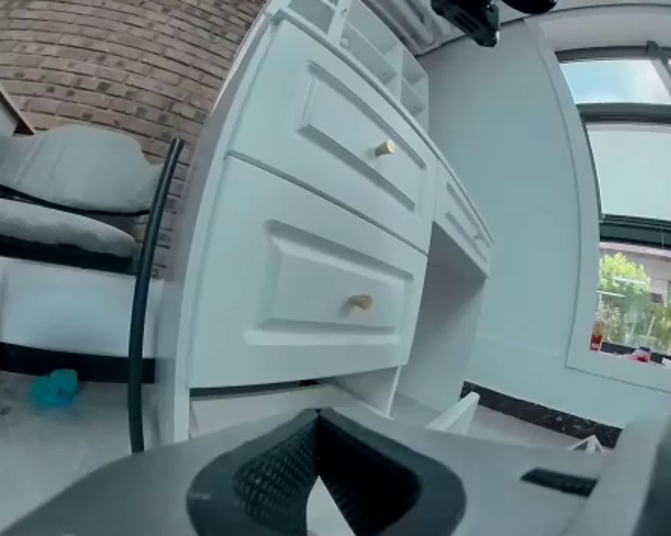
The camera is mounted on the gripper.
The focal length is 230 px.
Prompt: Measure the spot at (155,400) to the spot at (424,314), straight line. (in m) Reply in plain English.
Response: The vector from the spot at (155,400) to the spot at (424,314) has a length of 1.065m.

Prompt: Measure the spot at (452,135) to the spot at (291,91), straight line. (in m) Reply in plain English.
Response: The vector from the spot at (452,135) to the spot at (291,91) has a length of 1.587m.

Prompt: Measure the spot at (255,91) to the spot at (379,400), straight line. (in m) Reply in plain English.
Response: The vector from the spot at (255,91) to the spot at (379,400) has a length of 0.517m.

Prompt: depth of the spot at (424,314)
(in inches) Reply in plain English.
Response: The z-distance from the camera to the spot at (424,314) is 38.1in.

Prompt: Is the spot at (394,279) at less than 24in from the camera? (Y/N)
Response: Y.

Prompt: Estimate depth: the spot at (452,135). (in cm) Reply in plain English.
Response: The estimated depth of the spot at (452,135) from the camera is 138.7cm.

